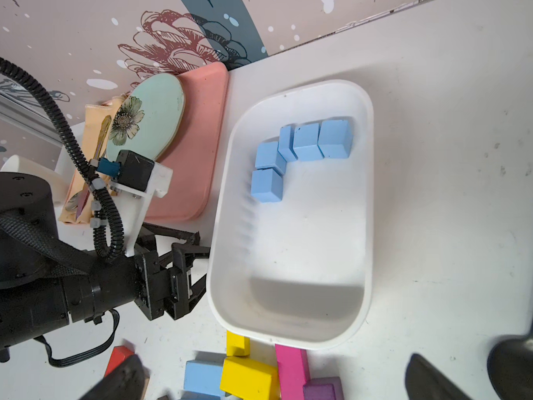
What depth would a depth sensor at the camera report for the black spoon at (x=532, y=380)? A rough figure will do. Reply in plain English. Its depth is about 19 centimetres.
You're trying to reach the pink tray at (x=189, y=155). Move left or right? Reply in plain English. Left.
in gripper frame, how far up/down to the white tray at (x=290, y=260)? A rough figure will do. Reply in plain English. The gripper's vertical error to the white tray at (x=290, y=260), expressed in its own frame, is 9 centimetres down.
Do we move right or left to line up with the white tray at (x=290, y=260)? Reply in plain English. Right, judging by the image.
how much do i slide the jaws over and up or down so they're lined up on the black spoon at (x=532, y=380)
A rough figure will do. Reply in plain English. The move is 18 centimetres to the right and 9 centimetres down.
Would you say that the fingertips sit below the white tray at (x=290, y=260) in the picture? Yes.
